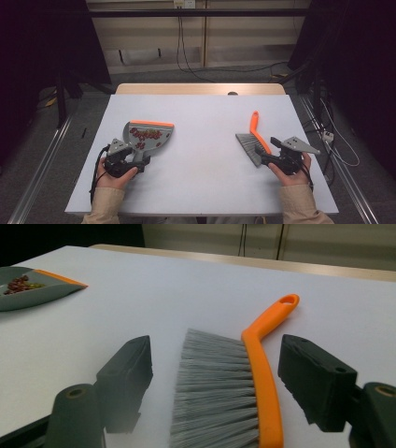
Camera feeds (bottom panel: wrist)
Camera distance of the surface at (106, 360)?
Around 21.2 centimetres.
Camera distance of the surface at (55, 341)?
Around 24.5 centimetres.
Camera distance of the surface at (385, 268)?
Around 115.1 centimetres.
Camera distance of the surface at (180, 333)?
Around 23.8 centimetres.
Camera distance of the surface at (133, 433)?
Around 15.1 centimetres.
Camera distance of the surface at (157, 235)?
Around 157.0 centimetres.
